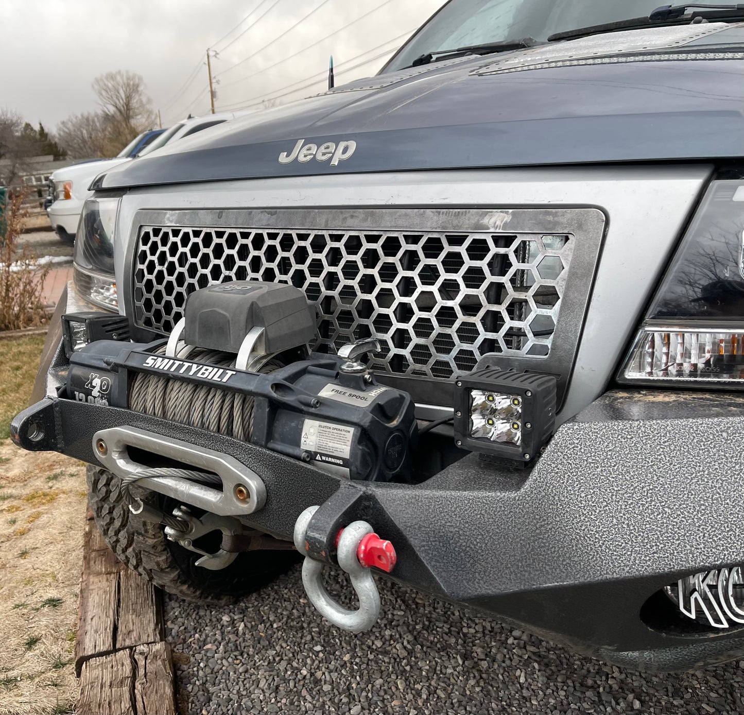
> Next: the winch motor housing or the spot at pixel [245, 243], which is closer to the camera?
the winch motor housing
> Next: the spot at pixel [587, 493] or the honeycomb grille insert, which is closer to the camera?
the spot at pixel [587, 493]
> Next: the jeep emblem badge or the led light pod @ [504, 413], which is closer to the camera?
the led light pod
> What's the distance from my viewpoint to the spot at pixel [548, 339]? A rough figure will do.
roughly 1.3 m
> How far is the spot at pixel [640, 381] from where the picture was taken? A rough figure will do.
roughly 1.3 m
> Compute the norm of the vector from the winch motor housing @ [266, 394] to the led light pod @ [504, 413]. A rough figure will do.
roughly 0.3 m
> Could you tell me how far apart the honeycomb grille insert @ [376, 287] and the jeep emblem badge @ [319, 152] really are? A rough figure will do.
roughly 0.2 m
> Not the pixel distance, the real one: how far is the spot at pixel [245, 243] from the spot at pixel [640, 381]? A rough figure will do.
roughly 0.6 m
